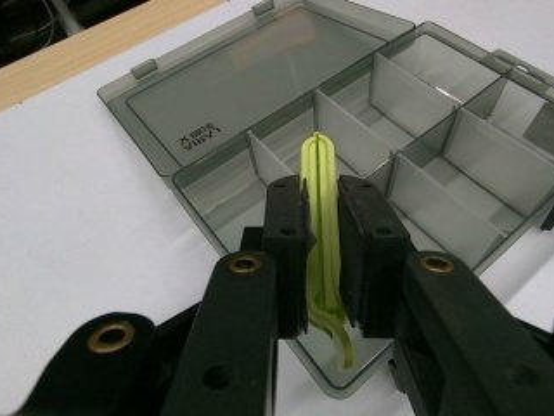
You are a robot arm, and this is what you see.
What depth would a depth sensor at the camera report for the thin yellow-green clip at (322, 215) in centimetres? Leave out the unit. 9.9
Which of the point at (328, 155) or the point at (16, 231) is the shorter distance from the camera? point at (328, 155)
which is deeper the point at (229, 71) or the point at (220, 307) point at (229, 71)
